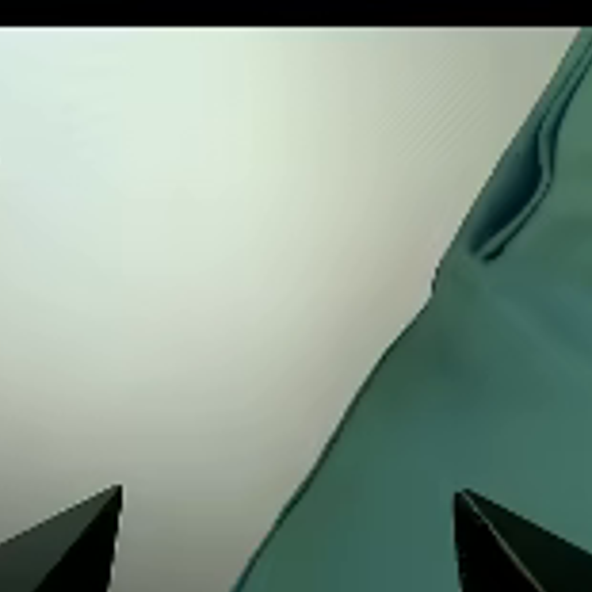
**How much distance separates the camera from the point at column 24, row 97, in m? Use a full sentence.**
Along the camera's viewing axis, the point at column 24, row 97 is 0.242 metres out.

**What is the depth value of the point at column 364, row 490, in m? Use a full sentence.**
The distance between the lens and the point at column 364, row 490 is 0.293 metres.

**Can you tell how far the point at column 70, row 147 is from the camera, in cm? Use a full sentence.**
The point at column 70, row 147 appears at a camera distance of 24.9 centimetres.

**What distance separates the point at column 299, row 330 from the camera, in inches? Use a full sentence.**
The point at column 299, row 330 appears at a camera distance of 11.2 inches.

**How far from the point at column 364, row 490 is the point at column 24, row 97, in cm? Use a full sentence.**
The point at column 24, row 97 and the point at column 364, row 490 are 15.6 centimetres apart.

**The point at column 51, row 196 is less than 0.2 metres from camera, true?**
no

